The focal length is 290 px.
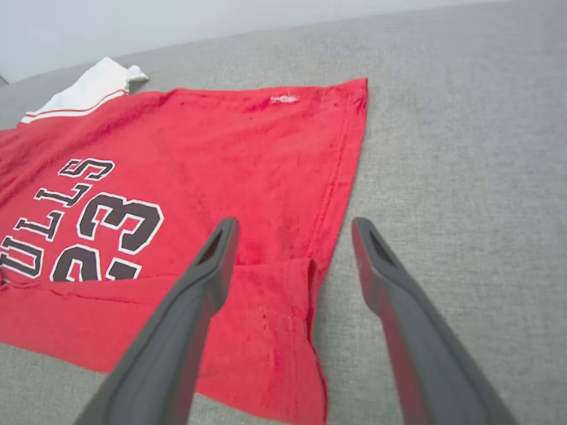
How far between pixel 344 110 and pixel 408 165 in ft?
0.25

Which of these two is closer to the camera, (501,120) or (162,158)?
(501,120)

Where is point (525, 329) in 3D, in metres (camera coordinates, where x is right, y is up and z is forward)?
(0.126, -0.061, 0.143)

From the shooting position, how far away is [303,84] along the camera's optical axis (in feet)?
0.93

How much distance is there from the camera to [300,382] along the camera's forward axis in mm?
153

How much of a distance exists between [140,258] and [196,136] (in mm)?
123

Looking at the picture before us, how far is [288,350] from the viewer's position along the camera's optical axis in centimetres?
16.1

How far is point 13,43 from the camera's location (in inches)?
26.37

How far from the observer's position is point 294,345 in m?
0.16

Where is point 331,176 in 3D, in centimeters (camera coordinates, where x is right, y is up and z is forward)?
(3.6, 2.7, 21.2)

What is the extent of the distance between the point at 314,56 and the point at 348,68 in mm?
50

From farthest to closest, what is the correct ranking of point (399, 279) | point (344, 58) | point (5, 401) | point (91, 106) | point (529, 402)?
1. point (91, 106)
2. point (344, 58)
3. point (5, 401)
4. point (529, 402)
5. point (399, 279)

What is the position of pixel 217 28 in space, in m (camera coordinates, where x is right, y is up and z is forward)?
(-0.129, 0.361, 0.559)

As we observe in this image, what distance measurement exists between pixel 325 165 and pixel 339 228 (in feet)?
0.18

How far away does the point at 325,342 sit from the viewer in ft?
0.54

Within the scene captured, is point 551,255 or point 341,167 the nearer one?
point 551,255

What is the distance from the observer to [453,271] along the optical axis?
0.16m

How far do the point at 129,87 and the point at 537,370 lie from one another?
458mm

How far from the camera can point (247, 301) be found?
18.0cm

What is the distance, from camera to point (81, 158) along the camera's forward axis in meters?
0.30

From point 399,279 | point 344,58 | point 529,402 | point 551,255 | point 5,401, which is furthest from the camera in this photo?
point 344,58

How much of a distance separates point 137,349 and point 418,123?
0.767 feet

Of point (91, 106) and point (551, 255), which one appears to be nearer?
point (551, 255)
